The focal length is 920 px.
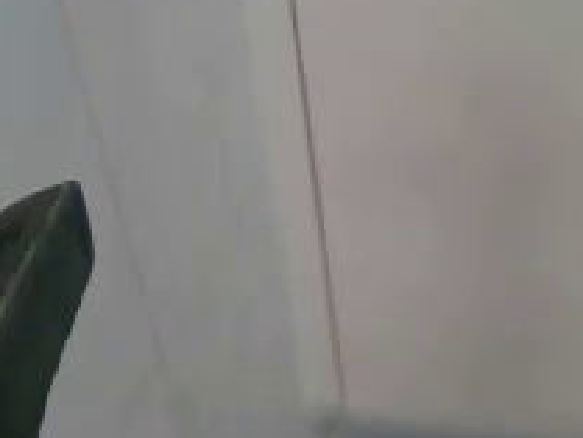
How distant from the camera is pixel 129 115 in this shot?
49.3 cm

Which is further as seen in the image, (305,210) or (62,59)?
(305,210)

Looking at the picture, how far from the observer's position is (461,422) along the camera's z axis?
79.0cm

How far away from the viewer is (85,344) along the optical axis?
1.556ft

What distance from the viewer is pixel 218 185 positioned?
1.986 feet

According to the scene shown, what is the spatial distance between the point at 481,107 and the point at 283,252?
8.24 inches

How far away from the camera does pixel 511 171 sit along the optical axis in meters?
0.629

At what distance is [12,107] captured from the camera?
1.332ft

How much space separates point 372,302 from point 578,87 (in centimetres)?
25.3

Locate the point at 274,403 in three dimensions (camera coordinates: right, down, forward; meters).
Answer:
(-0.012, 0.154, 0.761)

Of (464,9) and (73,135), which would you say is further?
(464,9)

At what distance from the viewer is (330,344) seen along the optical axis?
0.797 metres

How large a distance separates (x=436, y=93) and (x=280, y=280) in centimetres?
21.0

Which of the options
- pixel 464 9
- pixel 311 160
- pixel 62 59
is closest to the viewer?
pixel 62 59

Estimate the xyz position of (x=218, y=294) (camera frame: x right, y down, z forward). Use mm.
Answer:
(-47, 51, 624)

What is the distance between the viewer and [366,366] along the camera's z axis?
78.4 centimetres

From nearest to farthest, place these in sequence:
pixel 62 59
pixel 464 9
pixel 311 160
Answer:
pixel 62 59
pixel 464 9
pixel 311 160

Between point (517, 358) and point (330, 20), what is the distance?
12.44 inches

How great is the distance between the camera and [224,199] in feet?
2.027

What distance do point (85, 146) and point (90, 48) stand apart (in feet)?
0.155

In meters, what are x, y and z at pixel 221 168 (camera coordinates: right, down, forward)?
(-0.043, -0.033, 0.607)

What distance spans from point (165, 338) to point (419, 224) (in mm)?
220
